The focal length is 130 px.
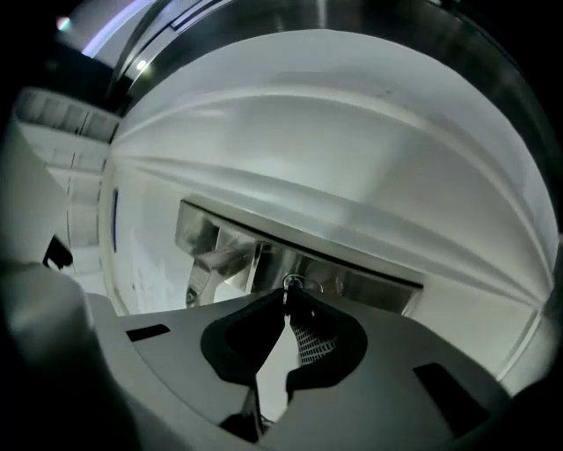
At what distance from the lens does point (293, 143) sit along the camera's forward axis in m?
0.09

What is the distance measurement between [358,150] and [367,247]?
0.07 metres

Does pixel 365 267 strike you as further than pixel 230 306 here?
Yes

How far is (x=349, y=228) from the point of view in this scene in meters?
0.09

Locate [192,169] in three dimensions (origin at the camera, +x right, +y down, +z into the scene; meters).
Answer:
(-0.094, -0.056, 0.115)

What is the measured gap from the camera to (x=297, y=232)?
0.397 feet

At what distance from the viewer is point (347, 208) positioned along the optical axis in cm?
8.5

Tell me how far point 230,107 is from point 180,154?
0.08 meters

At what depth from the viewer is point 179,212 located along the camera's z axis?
160 millimetres

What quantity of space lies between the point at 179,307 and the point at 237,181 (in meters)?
0.26

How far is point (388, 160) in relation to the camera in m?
0.07

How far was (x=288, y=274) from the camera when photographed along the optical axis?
0.13 m

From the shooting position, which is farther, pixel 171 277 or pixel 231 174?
pixel 171 277

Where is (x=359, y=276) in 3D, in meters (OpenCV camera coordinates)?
(0.072, 0.050, 0.113)

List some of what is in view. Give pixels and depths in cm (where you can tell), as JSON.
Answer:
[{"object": "handle", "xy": [220, 261], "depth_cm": 11.2}, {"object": "small key", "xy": [294, 284]}, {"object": "lock plate", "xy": [352, 277], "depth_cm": 11.5}]

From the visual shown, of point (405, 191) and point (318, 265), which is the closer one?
point (405, 191)

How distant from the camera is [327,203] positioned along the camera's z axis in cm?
8.8

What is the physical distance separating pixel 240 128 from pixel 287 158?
0.05 meters
